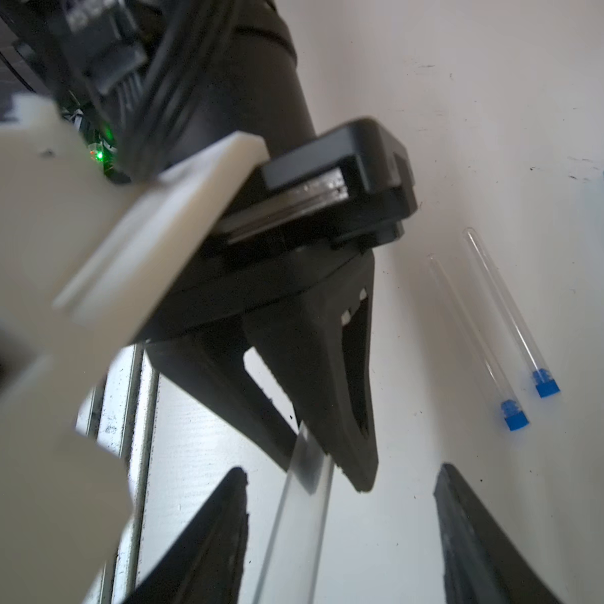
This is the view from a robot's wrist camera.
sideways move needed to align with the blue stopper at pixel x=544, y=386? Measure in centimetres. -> Looks like 17.4 cm to the right.
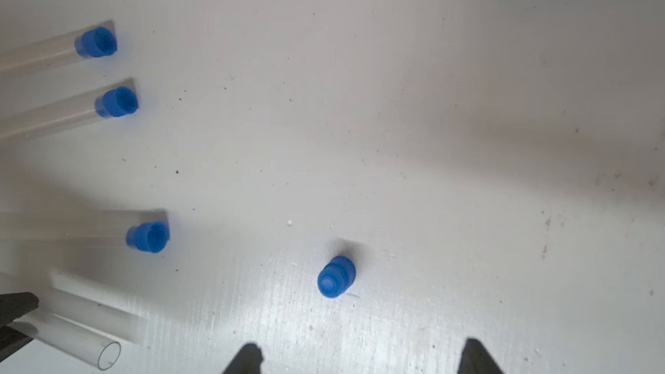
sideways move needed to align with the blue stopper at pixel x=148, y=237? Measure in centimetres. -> Looks like 12.1 cm to the left.
